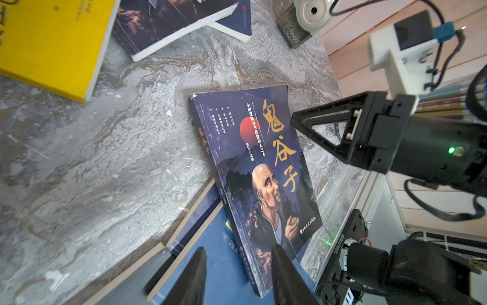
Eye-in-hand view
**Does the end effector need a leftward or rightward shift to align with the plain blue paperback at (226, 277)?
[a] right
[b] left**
b

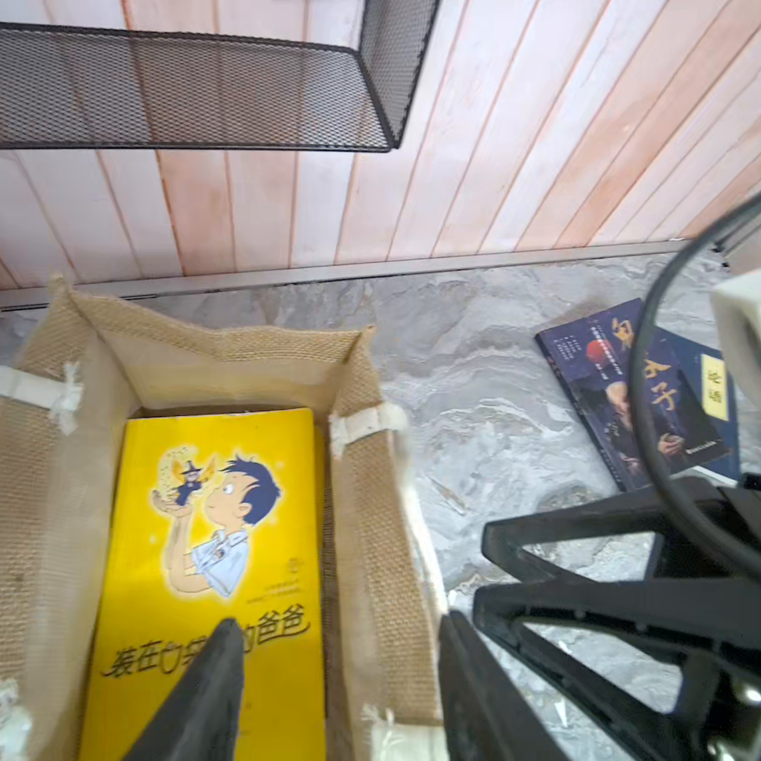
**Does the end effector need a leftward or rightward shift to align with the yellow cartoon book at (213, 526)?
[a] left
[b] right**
a

